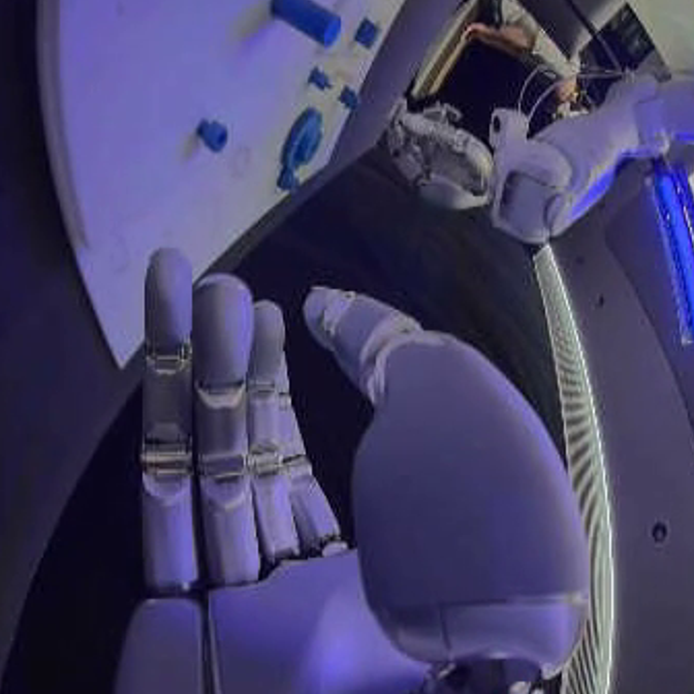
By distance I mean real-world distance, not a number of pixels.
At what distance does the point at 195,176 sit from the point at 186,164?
0.02 meters

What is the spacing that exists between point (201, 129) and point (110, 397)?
19.1 centimetres

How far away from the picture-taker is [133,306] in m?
0.17

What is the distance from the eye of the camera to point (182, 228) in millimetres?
179

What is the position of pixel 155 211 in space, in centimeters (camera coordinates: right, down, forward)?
(-11.2, -6.8, 13.8)

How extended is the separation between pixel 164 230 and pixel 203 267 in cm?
9.3

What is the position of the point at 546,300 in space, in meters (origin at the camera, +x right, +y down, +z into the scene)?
(1.693, -0.366, 2.026)

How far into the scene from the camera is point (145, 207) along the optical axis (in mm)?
127

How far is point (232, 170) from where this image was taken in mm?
202

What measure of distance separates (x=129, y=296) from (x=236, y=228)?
0.14 m

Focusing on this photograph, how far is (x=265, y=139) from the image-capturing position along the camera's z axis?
222mm

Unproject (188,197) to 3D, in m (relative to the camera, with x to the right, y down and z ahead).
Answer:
(-0.107, -0.085, 0.166)

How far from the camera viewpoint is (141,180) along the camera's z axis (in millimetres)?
112

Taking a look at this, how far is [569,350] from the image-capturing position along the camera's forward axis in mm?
1623

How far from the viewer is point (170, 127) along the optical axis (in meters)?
0.11

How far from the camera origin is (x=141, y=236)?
0.14 metres

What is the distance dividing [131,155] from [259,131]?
13.2cm
